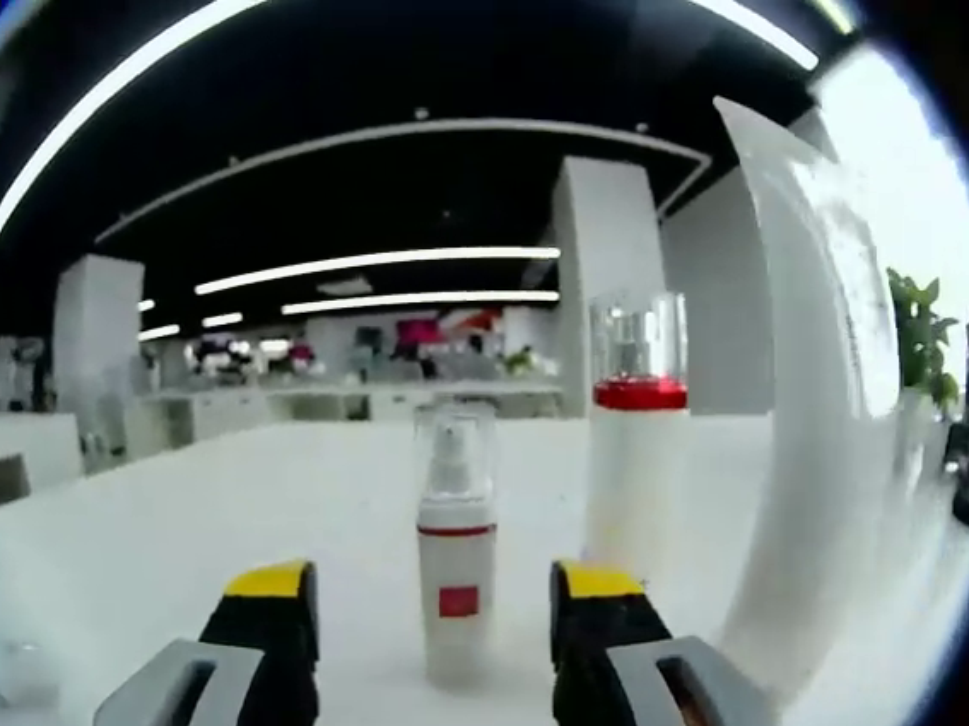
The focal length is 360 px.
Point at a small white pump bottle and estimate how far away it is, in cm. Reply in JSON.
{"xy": [455, 549], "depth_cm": 12.2}
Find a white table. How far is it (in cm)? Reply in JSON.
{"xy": [234, 530], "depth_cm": 28.1}
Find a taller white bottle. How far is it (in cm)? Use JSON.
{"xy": [636, 475], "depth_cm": 13.2}
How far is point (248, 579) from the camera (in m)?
0.080
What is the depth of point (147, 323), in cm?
390.2
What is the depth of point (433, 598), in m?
0.126
